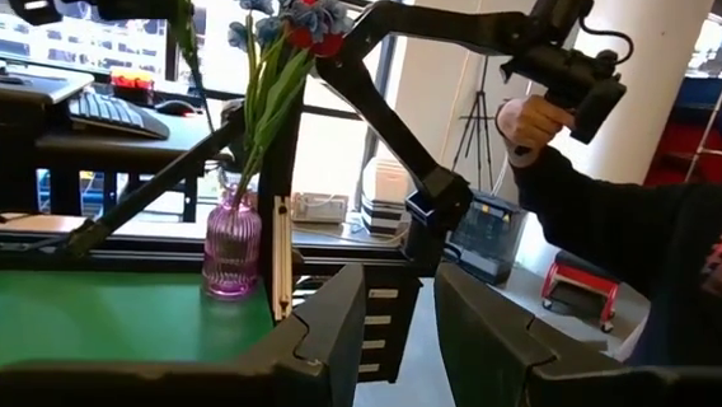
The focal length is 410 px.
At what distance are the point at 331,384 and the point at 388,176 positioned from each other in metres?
2.671

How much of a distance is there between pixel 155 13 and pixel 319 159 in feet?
8.897

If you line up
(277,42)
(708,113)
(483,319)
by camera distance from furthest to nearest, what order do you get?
(708,113) > (277,42) > (483,319)

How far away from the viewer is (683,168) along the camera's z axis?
2.546 meters

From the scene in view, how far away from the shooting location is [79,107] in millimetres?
914

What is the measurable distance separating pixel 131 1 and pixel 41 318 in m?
0.306

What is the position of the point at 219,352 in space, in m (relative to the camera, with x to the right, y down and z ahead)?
(-0.136, 0.143, 0.391)

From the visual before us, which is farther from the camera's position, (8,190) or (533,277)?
(533,277)

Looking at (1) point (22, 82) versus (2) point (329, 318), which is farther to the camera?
(1) point (22, 82)

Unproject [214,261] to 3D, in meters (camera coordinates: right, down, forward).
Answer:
(-0.174, 0.069, 0.485)

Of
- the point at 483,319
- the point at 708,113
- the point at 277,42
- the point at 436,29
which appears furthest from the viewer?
the point at 708,113

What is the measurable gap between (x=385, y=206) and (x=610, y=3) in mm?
1788

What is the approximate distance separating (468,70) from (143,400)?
3.392 meters

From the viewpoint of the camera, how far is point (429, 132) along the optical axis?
3.224m

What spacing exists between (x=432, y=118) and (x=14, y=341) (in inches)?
120.78

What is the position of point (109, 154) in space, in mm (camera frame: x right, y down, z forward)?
(-534, -104, 872)

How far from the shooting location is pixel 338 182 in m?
3.179

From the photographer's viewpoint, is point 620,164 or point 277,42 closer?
point 277,42

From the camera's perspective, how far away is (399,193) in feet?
8.907

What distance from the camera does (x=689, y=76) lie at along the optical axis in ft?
8.079

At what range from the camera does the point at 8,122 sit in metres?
0.786

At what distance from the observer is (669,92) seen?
238.3 centimetres

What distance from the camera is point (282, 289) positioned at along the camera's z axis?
1.602 feet
